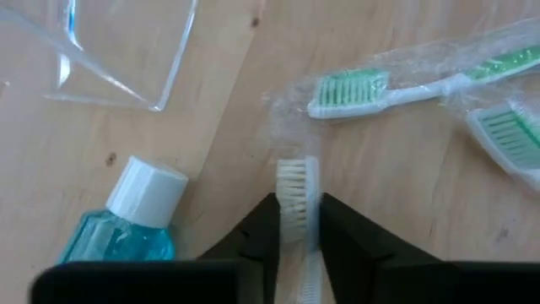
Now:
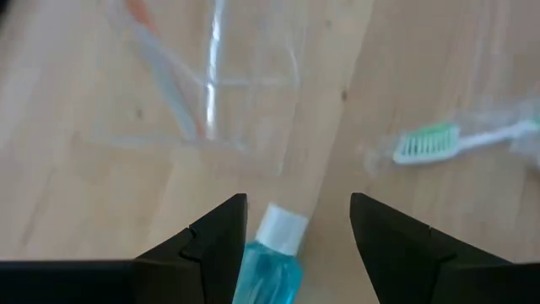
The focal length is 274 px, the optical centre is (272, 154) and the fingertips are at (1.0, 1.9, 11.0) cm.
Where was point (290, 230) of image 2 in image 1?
[157, 196]
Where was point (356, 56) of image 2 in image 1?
out of view
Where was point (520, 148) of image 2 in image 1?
[450, 108]
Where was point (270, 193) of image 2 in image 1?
[140, 141]
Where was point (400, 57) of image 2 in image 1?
out of view
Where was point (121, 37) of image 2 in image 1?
out of view
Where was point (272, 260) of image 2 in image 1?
[127, 234]
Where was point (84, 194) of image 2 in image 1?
out of view
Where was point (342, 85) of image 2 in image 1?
[254, 8]
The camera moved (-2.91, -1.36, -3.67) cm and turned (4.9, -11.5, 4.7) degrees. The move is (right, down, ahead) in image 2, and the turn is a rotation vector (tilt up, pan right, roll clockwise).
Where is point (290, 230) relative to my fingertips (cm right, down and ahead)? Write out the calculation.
Match in image 1: (157, 196)
Lens distortion: small
Without the rotation = (157, 196) rotated by (-4.9, 11.5, -4.7) degrees = (220, 224)
Shift in x = 220 - 290 = -70 px
Pixels from centre = 220 - 272 = -52 px
Depth = (focal length * move right - pixels from centre * move ahead) / shift = (274 * (-2.91) - (-52) * (-3.67)) / (-70) = (-797.34 - 190.84) / (-70) = -988.18 / (-70) = 14.1 cm
Right of the camera = (x - centre x) * depth / focal length = (290 - 272) * 14.1 / 274 = 0.9 cm
Down from the camera = (y - centre y) * depth / focal length = (230 - 154) * 14.1 / 274 = 3.9 cm
Offset = (right, down, depth) - fingertips = (0.9, 3.9, 14.1) - (1.0, 1.9, 11.0) = (-0.1, 2.0, 3.1) cm
Between the fingers? no
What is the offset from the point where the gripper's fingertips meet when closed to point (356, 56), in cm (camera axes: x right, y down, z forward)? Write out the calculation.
Match in image 1: out of view, so can't triangulate
Estimated depth ~ 16.0 cm
Right of the camera = (x - centre x) * depth / focal length = (356 - 272) * 16.0 / 274 = 4.9 cm
Down from the camera = (y - centre y) * depth / focal length = (56 - 154) * 16.0 / 274 = -5.7 cm
Offset = (right, down, depth) - fingertips = (4.9, -5.7, 16.0) - (1.0, 1.9, 11.0) = (3.9, -7.6, 5.0) cm
Between the fingers? no
